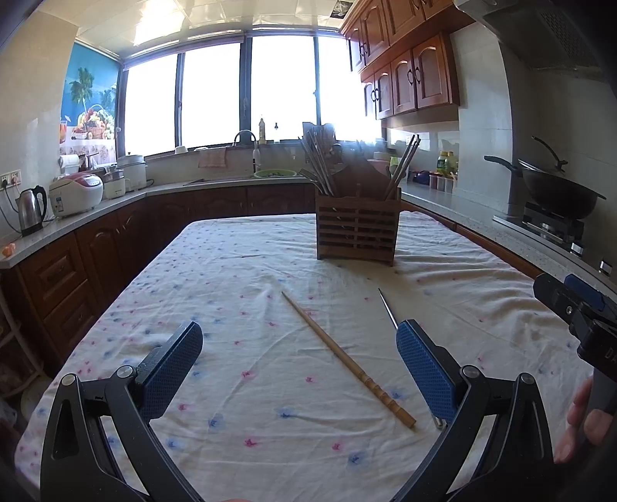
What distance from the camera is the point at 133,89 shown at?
5.043 feet

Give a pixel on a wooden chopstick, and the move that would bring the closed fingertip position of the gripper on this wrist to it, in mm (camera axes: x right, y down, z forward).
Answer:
(347, 357), offset (49, 64, 78)

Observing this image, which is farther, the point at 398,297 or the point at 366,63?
the point at 366,63

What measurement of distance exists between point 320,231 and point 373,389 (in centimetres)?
28.8

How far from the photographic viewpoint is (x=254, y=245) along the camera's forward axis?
19.73 inches

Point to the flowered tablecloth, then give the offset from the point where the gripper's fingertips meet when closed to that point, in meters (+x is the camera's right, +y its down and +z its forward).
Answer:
[270, 432], offset (-0.019, 0.097, 0.009)

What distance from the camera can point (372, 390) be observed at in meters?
0.173

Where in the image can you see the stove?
[555,228]

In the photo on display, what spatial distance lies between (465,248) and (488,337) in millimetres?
331

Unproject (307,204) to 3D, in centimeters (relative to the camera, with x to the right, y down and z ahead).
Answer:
(6.9, -30.8, 147.3)

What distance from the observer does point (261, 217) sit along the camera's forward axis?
0.692 meters

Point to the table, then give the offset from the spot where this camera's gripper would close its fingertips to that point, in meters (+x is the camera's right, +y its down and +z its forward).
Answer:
(239, 247), offset (-0.120, -0.048, 0.362)

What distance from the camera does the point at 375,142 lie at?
1.872 meters

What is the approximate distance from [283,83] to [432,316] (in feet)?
7.342

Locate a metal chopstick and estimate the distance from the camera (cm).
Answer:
(387, 309), 28.0 cm

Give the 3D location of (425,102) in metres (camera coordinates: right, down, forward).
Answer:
(0.689, -0.811, 0.953)

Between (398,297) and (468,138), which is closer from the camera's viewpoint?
(398,297)

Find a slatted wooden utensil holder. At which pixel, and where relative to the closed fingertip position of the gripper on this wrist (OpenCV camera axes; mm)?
(356,228), offset (101, -78, 264)

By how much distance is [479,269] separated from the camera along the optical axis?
0.356 metres

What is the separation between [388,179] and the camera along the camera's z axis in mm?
404

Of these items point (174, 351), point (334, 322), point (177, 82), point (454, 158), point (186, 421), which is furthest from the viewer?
point (177, 82)

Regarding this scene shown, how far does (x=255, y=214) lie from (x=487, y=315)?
1.373 m

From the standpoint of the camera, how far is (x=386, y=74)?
124.9 centimetres
